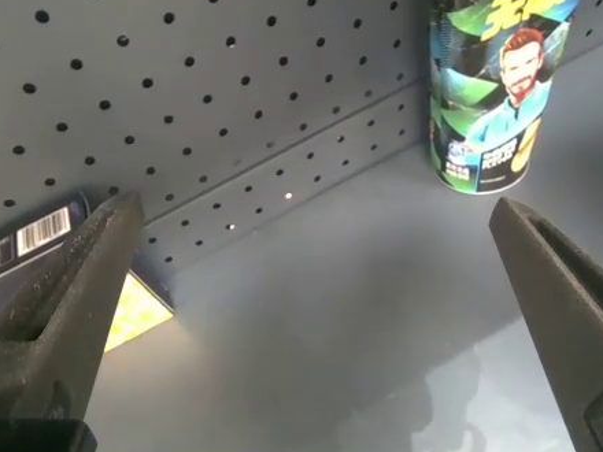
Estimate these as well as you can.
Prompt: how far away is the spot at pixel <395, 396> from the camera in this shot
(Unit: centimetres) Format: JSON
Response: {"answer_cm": 25.2}

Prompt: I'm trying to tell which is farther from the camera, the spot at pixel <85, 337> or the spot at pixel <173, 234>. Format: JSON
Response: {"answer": "spot at pixel <173, 234>"}

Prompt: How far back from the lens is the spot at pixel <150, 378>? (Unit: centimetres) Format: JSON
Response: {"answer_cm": 28.5}

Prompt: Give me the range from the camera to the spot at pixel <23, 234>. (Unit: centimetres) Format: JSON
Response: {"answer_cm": 24.0}

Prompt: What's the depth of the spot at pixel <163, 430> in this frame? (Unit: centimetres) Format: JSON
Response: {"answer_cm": 26.3}

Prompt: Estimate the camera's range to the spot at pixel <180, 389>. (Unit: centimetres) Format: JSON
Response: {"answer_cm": 27.7}

